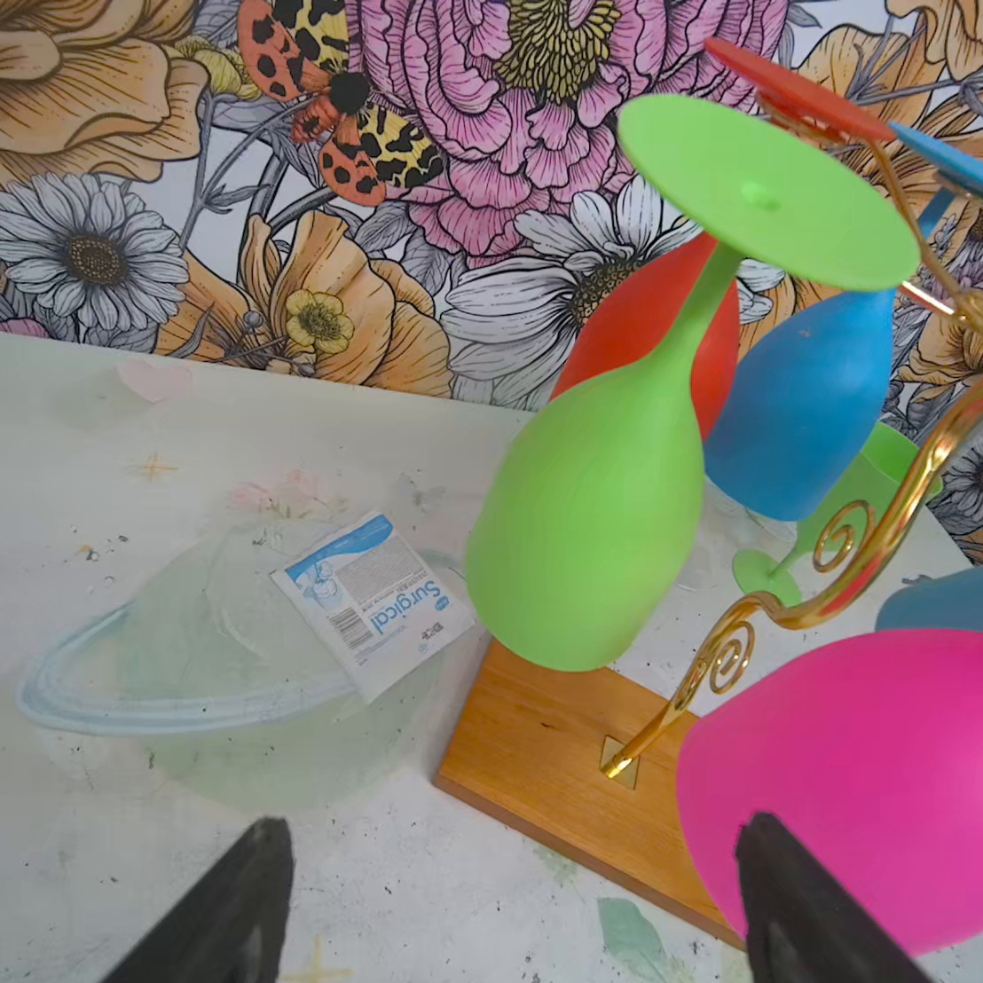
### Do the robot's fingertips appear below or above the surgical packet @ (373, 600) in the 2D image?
below

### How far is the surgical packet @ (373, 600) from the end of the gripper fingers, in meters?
0.341

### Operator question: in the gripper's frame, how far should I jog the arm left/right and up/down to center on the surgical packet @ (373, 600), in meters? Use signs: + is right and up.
-0.103, -0.151

